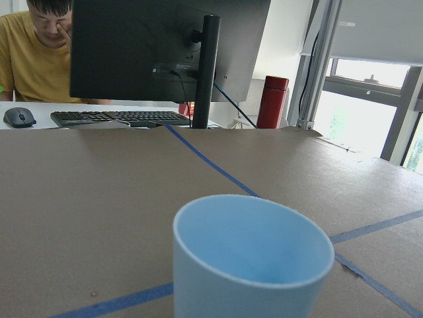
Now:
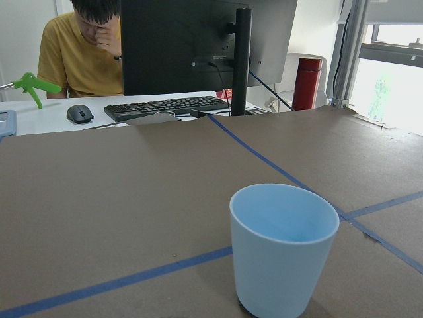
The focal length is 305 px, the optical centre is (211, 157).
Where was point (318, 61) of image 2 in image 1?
[284, 80]
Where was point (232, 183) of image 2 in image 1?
[187, 200]
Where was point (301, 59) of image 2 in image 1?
[267, 77]
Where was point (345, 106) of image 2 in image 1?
[310, 128]
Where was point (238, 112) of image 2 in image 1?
[199, 126]
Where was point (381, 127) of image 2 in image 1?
[347, 150]
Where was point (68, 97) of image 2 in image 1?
[13, 101]
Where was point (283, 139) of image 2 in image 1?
[248, 155]
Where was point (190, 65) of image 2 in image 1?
[150, 71]
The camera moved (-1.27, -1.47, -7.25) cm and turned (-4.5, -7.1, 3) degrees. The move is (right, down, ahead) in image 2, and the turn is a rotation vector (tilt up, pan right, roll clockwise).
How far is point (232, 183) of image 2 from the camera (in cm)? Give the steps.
Same point in image 1: (187, 200)
Lens distortion: small
Corrected for the turn = (187, 200) rotated by (4.5, 7.1, -3) degrees = (227, 176)
Parallax in y = 176 - 183 = -7 px, too small to triangulate
Depth ~ 42.6 cm
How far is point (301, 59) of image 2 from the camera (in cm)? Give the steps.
Same point in image 1: (267, 77)
Lens distortion: small
Corrected for the turn = (267, 77) rotated by (4.5, 7.1, -3) degrees = (304, 44)
Parallax in y = 44 - 59 = -15 px
Pixels from centre = 44 - 157 = -113 px
Depth = (focal length * move down - pixels from centre * move ahead) / parallax = (305 * (-1.47) - (-113) * (-7.25)) / (-15) = (-448.35 - 819.25) / (-15) = -1267.6 / (-15) = 84.5 cm
